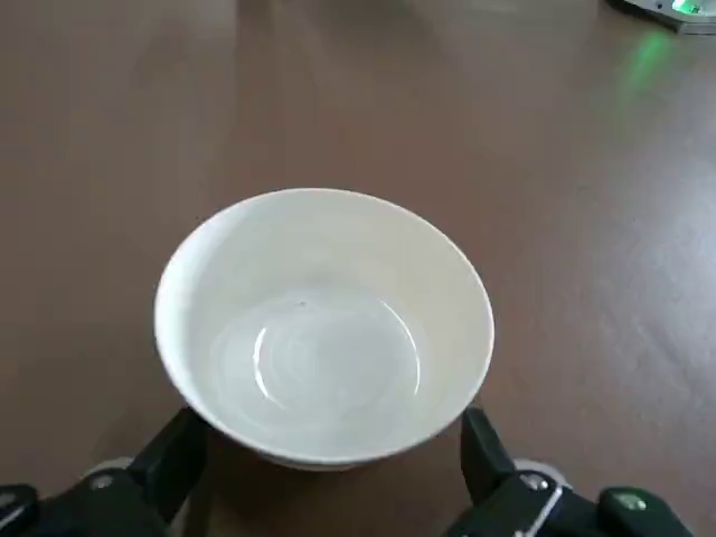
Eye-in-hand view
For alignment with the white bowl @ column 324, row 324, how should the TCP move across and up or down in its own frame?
You'd move 8 mm to the left and 22 mm up.
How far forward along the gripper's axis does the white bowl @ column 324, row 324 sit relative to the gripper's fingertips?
Still 45 mm.
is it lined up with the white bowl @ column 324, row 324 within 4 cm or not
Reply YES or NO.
YES
